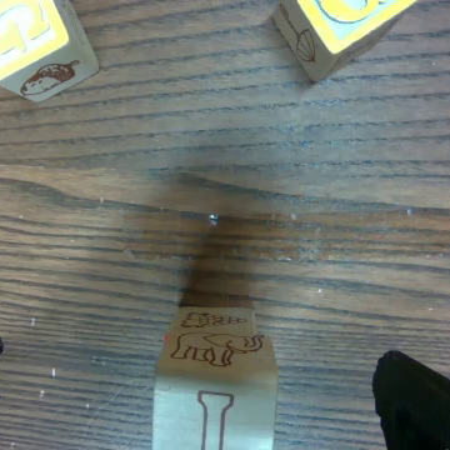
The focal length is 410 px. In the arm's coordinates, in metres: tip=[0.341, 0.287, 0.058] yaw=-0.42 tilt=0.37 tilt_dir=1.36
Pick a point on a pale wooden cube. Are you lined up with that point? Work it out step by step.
Pale wooden cube: at (216, 381)
Spot straight below the gripper: (195, 366)
Error right in the picture ≈ 0.006 m
Error up in the picture ≈ -0.003 m
Picture right, in the arm's axes = (cos(yaw), sin(yaw)) = (cos(-0.42), sin(-0.42)) = (0.913, -0.408)
Picture up, in the arm's axes = (-sin(yaw), cos(yaw)) = (0.408, 0.913)
Move = error right × picture right + error up × picture up = 0.006 × (0.913, -0.408) + (-0.003) × (0.408, 0.913) = (0.004, -0.005) m
New position = tip + move = (0.341, 0.287) + (0.004, -0.005) = (0.345, 0.282) m
Distance to move = √(0.004² + (-0.005)²) = 0.006 m
Lined up (within 0.02 m)? 0.006 < 0.02, so yes
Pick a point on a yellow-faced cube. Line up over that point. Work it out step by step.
Yellow-faced cube: at (333, 29)
Spot straight below the gripper: (195, 366)
Error right in the picture ≈ 0.038 m
Error up in the picture ≈ 0.091 m
Picture right, in the arm's axes = (cos(yaw), sin(yaw)) = (cos(-0.42), sin(-0.42)) = (0.913, -0.408)
Picture up, in the arm's axes = (-sin(yaw), cos(yaw)) = (0.408, 0.913)
Move = error right × picture right + error up × picture up = 0.038 × (0.913, -0.408) + 0.091 × (0.408, 0.913) = (0.072, 0.068) m
New position = tip + move = (0.341, 0.287) + (0.072, 0.068) = (0.413, 0.355) m
Distance to move = √(0.072² + 0.068²) = 0.099 m
Lined up before the move (within 0.02 m)? 0.099 ≥ 0.02, so no
